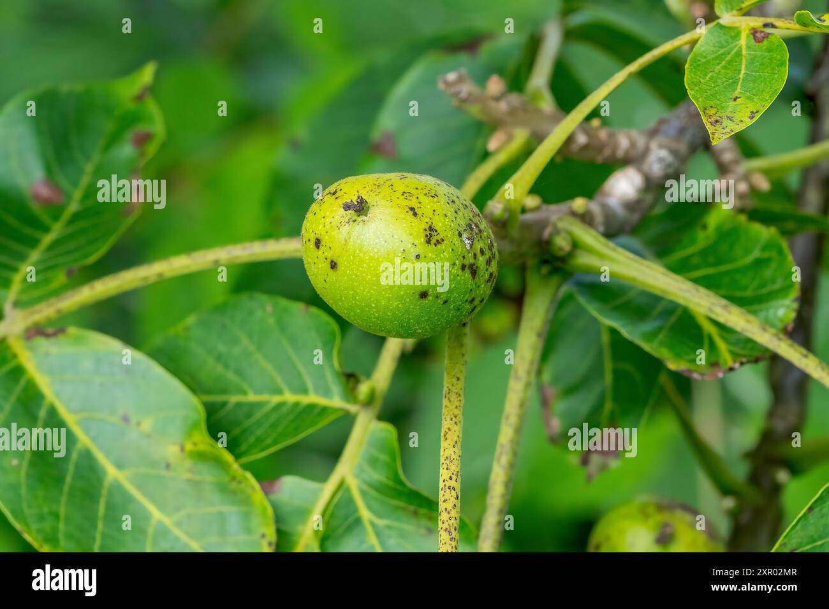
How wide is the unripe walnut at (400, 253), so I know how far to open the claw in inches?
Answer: 1.7 inches
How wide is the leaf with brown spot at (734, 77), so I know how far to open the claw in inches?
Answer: 1.0 inches
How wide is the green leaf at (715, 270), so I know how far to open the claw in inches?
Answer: 1.8 inches
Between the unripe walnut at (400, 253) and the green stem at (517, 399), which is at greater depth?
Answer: The green stem
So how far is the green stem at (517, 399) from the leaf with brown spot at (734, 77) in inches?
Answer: 3.7 inches
